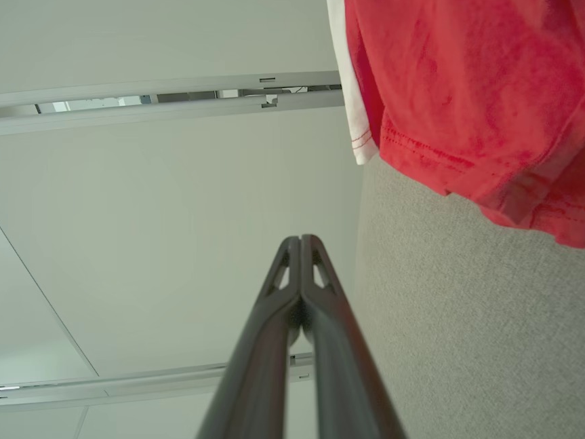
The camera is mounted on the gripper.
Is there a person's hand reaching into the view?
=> No, there is no hand in view.
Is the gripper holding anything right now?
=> No, its closed fingers aren't holding anything.
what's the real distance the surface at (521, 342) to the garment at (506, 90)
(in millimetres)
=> 143
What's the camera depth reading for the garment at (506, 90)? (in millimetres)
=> 120
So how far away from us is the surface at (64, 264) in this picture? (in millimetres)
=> 944
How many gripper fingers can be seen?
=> Two fingers
